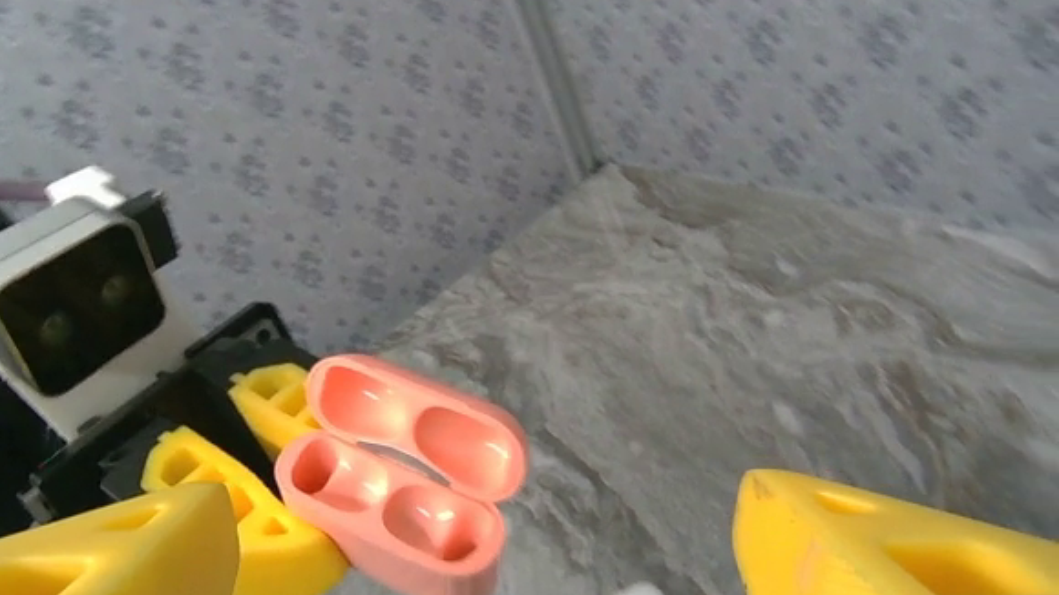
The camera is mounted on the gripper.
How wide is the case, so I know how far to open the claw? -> Roughly 2 in
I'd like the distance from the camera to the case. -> Roughly 7 in
